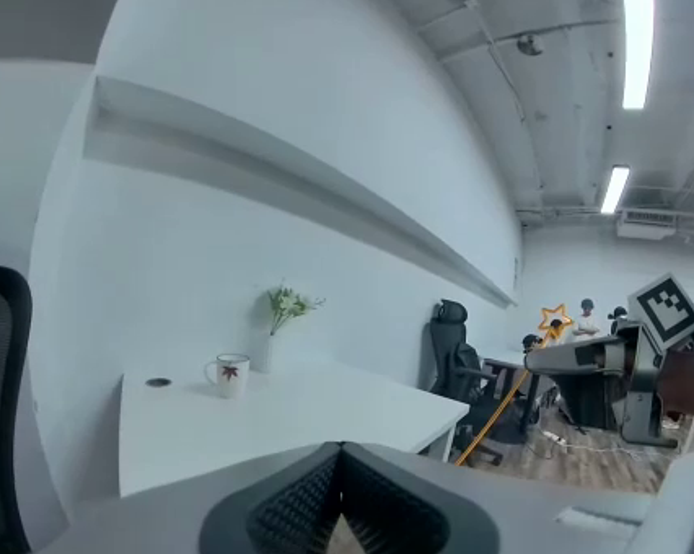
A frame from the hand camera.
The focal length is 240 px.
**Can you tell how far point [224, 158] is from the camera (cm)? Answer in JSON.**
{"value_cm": 73.0}

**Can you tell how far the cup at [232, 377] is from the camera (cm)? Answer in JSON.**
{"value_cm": 48.7}

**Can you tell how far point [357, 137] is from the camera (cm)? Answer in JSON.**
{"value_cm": 94.7}

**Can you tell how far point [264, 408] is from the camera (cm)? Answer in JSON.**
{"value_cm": 48.3}

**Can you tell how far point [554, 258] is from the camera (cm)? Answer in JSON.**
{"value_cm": 387.3}

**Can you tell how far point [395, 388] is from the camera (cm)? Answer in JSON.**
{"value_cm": 74.9}

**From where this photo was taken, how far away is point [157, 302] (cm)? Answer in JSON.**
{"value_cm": 57.6}

